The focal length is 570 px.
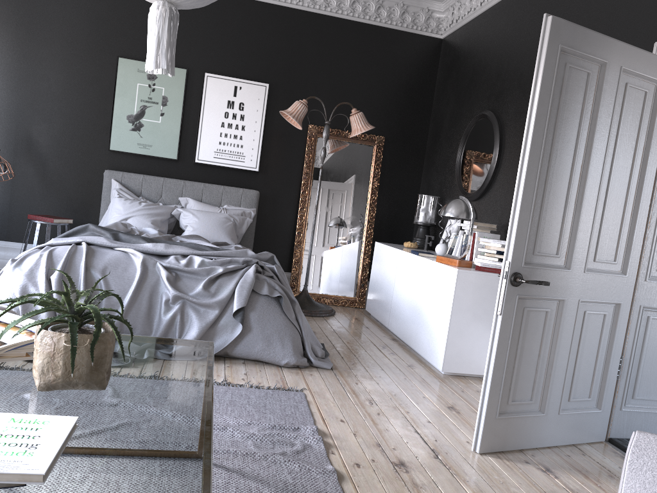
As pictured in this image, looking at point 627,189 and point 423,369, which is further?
point 423,369

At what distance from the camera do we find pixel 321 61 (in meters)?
6.99

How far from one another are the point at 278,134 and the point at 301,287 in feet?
6.27

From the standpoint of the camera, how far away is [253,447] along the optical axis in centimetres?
283

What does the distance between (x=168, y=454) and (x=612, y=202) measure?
2935mm

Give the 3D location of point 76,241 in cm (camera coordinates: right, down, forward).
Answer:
(-197, -13, 444)

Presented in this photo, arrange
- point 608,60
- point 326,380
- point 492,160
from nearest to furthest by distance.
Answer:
1. point 608,60
2. point 326,380
3. point 492,160

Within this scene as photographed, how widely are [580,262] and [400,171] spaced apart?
4.26 metres

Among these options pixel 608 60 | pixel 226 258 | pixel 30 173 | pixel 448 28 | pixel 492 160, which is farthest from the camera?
pixel 448 28

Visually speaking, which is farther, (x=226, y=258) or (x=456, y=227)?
(x=456, y=227)

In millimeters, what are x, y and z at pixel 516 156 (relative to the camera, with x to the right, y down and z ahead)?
(1690, -911, 5104)

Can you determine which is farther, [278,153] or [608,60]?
[278,153]

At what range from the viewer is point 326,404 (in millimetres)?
3610

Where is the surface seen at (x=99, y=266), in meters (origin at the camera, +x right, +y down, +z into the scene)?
(-1.70, 0.06, 4.22)

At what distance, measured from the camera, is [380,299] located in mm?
6374

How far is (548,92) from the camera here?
117 inches

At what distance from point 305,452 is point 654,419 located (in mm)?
2394

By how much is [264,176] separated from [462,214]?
3.06 metres

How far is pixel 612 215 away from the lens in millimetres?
3367

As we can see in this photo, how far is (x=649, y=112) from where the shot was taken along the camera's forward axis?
3377 millimetres

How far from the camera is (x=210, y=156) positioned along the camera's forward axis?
6824mm

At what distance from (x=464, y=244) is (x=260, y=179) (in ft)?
9.64

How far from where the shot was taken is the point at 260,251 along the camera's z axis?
712 centimetres
